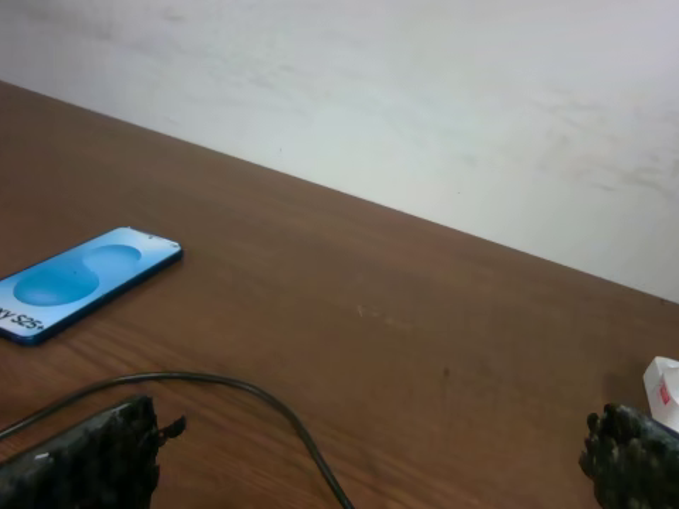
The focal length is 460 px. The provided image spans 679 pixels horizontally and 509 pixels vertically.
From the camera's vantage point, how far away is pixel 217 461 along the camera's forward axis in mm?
274

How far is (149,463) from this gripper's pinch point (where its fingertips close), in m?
0.047

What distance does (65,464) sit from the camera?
0.072m

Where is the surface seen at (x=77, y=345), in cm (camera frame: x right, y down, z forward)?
(-18.2, 6.4, 33.7)

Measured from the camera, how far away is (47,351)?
1.077 ft

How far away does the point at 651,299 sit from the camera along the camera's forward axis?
54.4cm

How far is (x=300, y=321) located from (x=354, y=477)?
15.0cm

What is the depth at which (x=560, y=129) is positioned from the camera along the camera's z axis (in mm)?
525

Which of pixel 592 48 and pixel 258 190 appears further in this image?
pixel 258 190

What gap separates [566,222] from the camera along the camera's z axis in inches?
22.24

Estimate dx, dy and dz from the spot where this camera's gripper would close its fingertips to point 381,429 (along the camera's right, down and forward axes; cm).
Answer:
(2.1, 8.4, 21.7)

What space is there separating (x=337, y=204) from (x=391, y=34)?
0.734 feet

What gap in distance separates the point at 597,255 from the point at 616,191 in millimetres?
87

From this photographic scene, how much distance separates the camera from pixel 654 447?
0.072m

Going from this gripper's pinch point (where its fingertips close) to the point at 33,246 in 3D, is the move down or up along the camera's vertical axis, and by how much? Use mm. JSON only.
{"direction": "up", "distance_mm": 42}

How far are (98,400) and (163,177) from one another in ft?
1.215

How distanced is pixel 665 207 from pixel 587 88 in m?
0.171

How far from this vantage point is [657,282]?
1.803 feet

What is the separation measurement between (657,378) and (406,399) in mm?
229

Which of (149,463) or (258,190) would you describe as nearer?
(149,463)

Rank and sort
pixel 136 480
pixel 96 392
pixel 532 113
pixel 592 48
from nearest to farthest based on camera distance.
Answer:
pixel 136 480
pixel 96 392
pixel 592 48
pixel 532 113

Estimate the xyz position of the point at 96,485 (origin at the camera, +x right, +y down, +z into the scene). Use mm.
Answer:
(-41, 39, 81)

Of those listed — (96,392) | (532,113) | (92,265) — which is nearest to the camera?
(96,392)

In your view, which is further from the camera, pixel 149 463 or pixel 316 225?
pixel 316 225

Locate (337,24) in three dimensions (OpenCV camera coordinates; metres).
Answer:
(-0.002, -0.290, 0.579)

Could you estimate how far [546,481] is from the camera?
0.292 metres

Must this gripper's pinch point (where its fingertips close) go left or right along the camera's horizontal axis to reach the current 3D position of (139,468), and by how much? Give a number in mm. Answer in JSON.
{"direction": "left", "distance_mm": 47}
